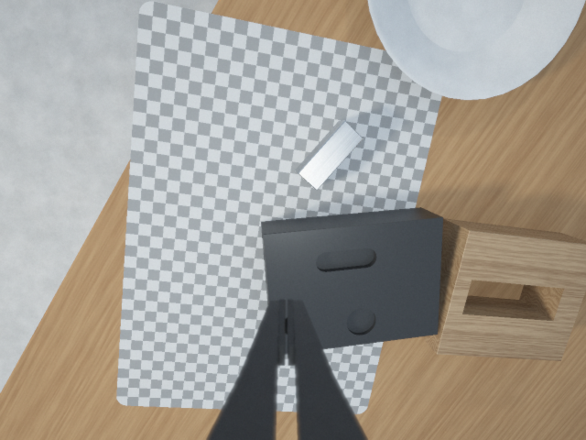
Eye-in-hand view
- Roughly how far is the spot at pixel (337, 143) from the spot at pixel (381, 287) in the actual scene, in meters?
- approx. 0.137 m
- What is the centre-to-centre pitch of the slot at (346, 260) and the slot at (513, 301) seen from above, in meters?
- approx. 0.175 m
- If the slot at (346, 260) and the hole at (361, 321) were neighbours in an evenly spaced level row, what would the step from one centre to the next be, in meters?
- approx. 0.064 m
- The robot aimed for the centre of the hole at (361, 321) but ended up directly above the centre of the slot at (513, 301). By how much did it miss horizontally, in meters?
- approx. 0.152 m
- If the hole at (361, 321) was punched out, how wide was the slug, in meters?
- approx. 0.028 m
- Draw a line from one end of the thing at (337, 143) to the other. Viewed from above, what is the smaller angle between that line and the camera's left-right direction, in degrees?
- approx. 48°
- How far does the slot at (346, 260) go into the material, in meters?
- approx. 0.007 m
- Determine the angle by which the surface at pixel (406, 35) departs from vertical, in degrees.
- approx. 64°
